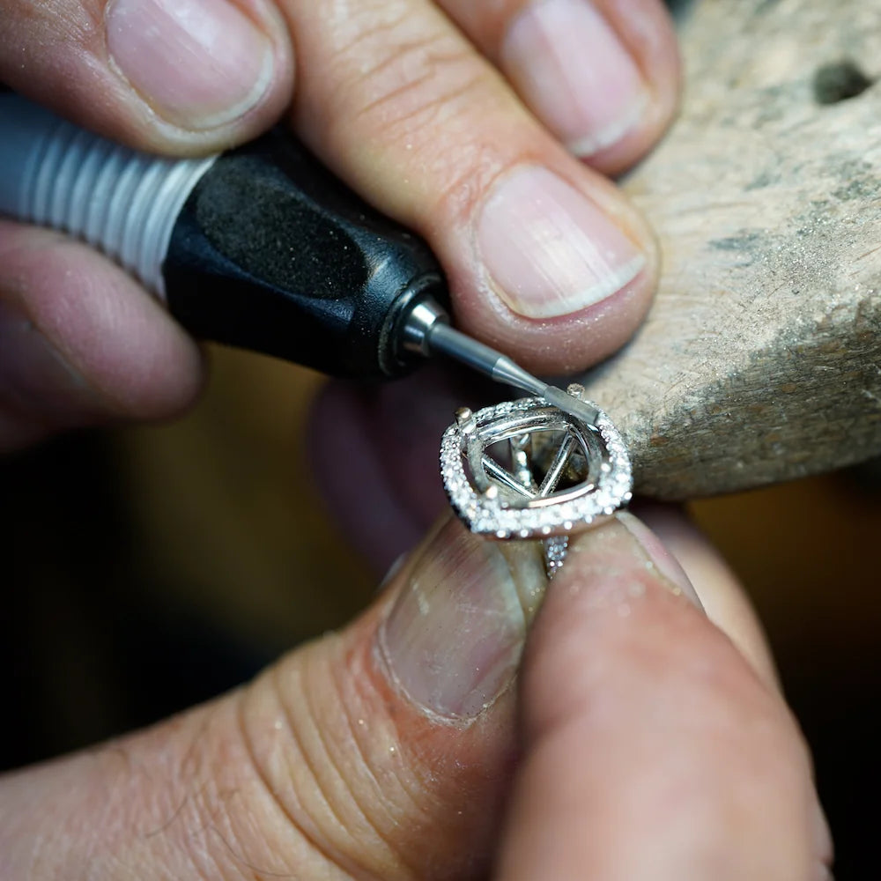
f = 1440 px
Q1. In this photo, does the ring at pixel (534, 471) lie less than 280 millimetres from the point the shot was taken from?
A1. yes

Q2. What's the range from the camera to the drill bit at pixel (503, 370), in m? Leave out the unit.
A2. 0.117

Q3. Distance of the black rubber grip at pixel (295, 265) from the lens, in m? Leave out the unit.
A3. 0.121

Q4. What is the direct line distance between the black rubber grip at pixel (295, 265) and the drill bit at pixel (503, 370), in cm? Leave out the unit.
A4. 2.0

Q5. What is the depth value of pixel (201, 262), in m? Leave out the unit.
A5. 0.126

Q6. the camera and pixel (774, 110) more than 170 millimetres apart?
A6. no

